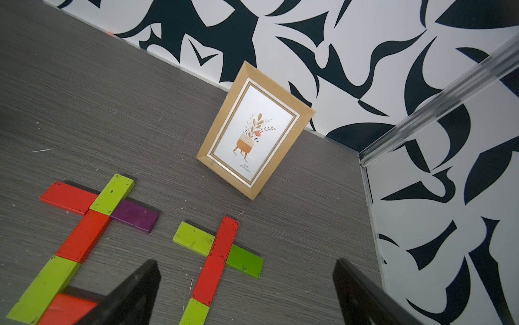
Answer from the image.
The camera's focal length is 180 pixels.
(1) Give the depth of the lime green building block at 242,260 relative to the camera. (Unit: millimeters) A rough figure will do. Return JSON.
Solution: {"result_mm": 296}
(2) I'd like the real length of the lime green building block at 242,260, please. (Unit: millimeters) A rough figure will do. Return JSON.
Solution: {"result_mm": 59}
(3) distance from camera to the purple block at 128,213 (millimeters)? A rough figure will do. Return JSON.
Solution: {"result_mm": 275}
(4) What is the true length of the purple block at 128,213, not its size in pixels (millimeters)? A rough figure will do. Return JSON.
Solution: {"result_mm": 61}
